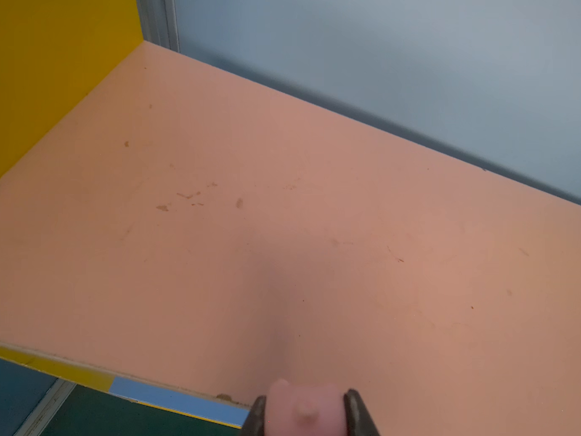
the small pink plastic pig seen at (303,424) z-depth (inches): 2.9
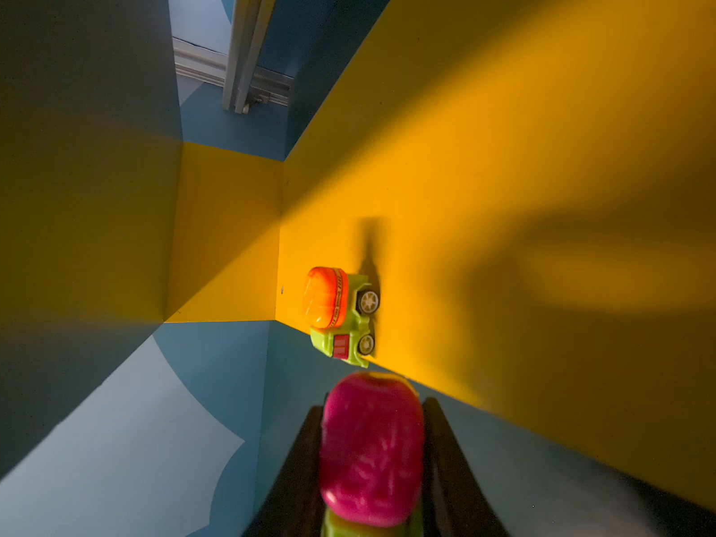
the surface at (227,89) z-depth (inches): 16.7
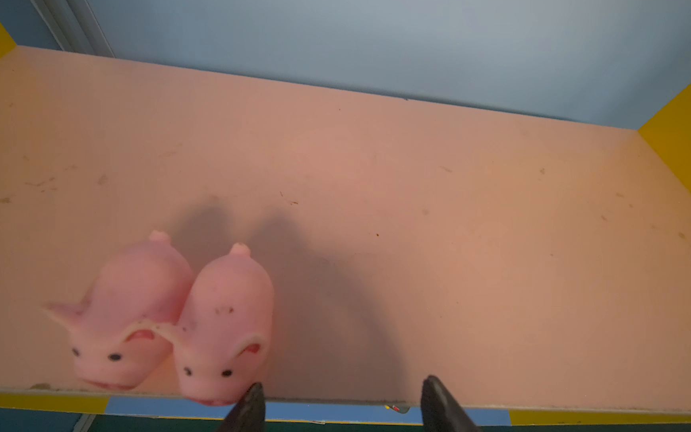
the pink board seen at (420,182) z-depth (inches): 6.7
